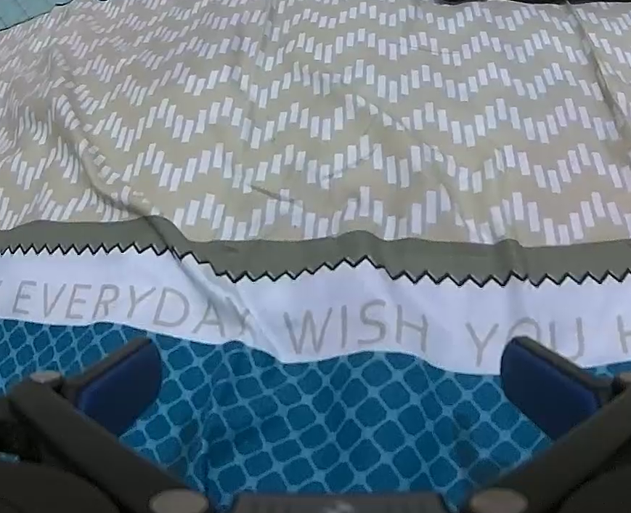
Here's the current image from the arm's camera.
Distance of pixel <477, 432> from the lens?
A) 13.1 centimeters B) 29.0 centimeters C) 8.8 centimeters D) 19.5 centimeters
D)
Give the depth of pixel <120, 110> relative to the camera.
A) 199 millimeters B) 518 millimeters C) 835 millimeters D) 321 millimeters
D)
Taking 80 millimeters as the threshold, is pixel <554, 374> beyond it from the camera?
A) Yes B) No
A)
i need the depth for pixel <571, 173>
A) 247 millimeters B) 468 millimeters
A)
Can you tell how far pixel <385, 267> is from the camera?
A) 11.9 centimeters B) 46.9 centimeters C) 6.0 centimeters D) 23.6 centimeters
D)
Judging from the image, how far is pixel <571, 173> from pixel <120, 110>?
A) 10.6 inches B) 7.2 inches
A)
